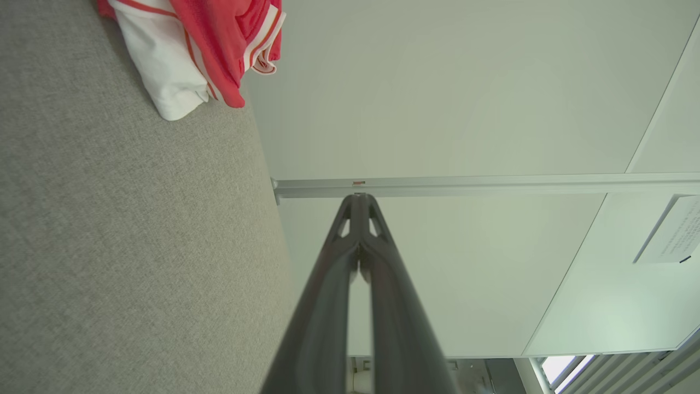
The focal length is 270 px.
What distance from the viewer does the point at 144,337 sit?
16.1cm

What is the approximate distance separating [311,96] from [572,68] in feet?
1.866

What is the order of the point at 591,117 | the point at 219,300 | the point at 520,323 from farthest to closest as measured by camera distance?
the point at 520,323 → the point at 591,117 → the point at 219,300

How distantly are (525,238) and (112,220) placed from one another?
949 millimetres

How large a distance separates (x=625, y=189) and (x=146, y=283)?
101.7 centimetres

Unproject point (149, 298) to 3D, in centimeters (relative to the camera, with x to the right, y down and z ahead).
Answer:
(-12.7, 7.0, 16.4)

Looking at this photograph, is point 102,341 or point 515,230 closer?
point 102,341

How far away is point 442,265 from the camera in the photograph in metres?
0.881

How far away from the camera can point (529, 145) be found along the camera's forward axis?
2.141 ft

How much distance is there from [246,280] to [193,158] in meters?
0.158

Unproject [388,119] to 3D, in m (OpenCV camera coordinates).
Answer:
(0.092, -0.165, 0.634)

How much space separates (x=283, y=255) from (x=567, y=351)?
1401 millimetres

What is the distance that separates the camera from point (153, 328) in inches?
6.61

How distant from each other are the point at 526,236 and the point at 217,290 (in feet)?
2.835

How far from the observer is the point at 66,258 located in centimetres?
11.5

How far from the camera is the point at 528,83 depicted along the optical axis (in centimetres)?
57.5

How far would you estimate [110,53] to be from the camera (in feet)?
0.457

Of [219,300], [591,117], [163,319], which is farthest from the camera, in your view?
[591,117]

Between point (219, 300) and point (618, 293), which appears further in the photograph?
point (618, 293)

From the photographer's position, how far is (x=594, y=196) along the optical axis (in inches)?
28.12

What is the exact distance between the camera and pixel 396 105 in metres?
0.616

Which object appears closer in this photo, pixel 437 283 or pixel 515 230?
pixel 515 230

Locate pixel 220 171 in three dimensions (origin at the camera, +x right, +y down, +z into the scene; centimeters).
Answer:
(-12.0, -1.6, 24.6)
